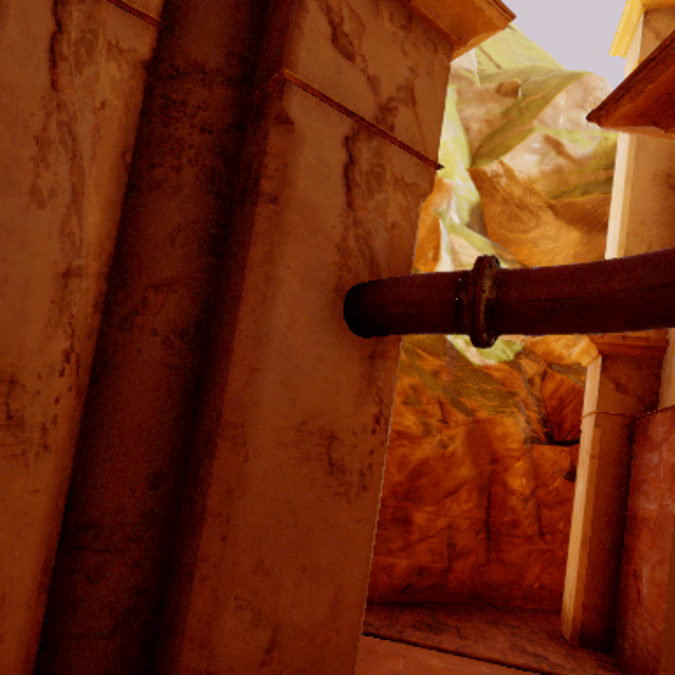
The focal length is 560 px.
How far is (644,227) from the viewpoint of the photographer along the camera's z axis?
436 inches

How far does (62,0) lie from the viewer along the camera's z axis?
4235 mm

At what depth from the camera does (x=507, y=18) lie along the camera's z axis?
21.4ft

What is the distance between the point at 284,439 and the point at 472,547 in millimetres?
8623

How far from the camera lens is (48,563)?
3772mm

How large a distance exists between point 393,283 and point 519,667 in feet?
20.9

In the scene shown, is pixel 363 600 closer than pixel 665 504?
Yes

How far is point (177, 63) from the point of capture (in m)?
5.15

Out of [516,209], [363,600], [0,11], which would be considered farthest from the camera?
[516,209]

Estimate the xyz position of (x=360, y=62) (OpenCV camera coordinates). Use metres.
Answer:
(0.19, -2.55, 5.64)

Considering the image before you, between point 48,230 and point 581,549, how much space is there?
391 inches

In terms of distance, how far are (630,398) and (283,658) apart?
830 cm

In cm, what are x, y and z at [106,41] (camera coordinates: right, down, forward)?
(-176, -221, 439)

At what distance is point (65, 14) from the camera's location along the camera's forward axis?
167 inches

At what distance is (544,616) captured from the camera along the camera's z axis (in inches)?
452

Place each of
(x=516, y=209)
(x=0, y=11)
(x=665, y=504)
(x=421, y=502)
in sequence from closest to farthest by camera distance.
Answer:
(x=0, y=11)
(x=665, y=504)
(x=421, y=502)
(x=516, y=209)

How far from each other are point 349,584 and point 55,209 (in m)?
4.04

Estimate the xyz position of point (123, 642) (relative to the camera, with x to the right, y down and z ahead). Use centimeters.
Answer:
(-180, 257, 434)

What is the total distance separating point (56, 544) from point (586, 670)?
26.8ft

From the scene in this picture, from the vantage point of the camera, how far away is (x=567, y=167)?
68.5 ft

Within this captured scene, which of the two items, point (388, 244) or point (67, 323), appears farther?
point (388, 244)

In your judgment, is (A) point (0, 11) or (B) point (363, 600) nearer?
(A) point (0, 11)

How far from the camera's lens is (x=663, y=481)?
8.45m
